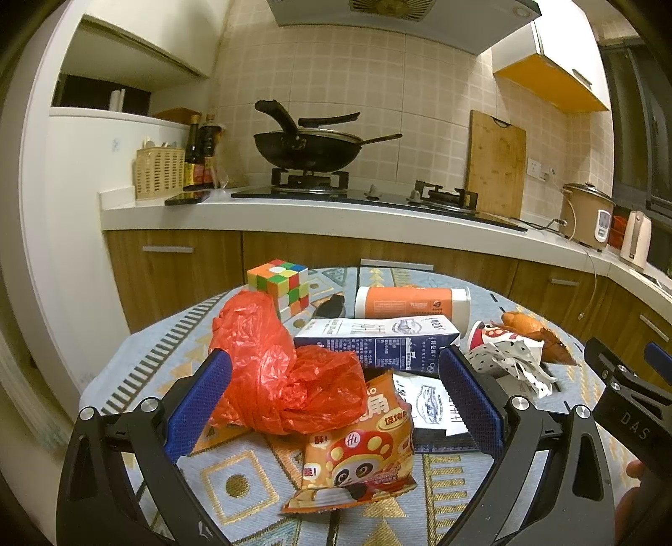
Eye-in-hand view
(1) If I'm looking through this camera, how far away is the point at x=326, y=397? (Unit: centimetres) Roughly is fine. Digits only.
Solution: 15
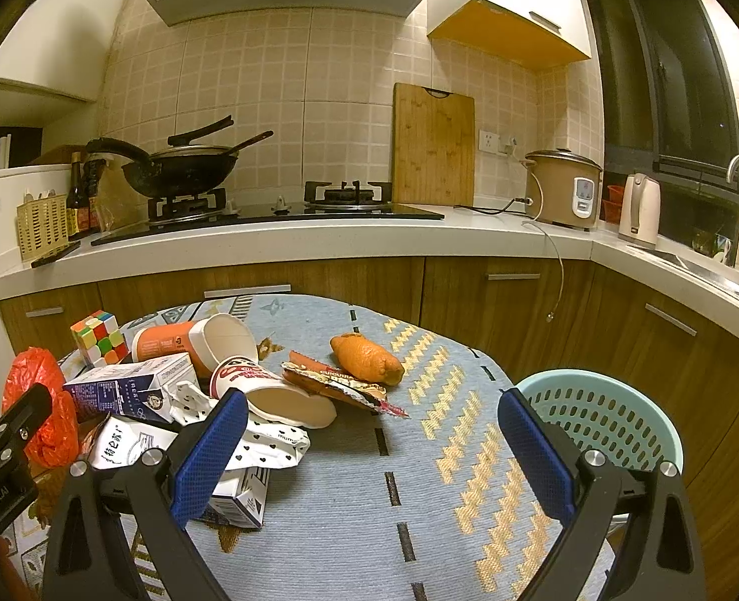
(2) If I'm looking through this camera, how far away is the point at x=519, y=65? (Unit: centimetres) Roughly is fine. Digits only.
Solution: 92
